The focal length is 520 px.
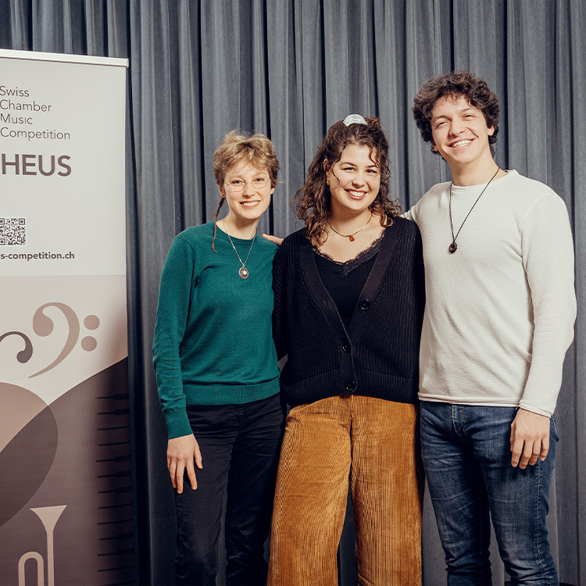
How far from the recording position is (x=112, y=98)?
1742 millimetres

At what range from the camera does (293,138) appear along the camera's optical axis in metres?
2.29

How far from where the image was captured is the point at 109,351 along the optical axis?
70.2 inches

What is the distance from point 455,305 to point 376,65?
1.40 meters

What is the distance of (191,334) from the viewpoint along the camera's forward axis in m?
1.50

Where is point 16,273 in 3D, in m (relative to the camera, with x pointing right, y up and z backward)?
(-0.89, 0.06, -1.68)

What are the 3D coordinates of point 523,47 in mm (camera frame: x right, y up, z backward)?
(1029, 1099, -2336)

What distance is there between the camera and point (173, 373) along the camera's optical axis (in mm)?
1430

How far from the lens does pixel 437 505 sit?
1.43 m

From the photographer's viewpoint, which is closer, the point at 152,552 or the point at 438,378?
the point at 438,378

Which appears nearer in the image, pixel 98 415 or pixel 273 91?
pixel 98 415

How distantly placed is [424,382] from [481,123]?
28.5 inches

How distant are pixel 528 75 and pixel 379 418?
1808 millimetres

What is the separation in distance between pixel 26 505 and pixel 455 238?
1583mm

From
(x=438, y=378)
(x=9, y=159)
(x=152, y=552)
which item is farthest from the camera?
(x=152, y=552)

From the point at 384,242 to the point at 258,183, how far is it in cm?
40

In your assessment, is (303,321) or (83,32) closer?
(303,321)

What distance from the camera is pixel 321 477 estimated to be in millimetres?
1395

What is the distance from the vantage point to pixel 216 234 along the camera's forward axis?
5.02ft

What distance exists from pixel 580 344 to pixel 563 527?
33.3 inches

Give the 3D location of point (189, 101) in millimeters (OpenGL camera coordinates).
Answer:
(-438, 808, -2209)

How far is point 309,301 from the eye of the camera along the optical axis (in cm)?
146

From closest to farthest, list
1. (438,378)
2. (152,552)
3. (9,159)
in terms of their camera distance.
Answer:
(438,378) → (9,159) → (152,552)
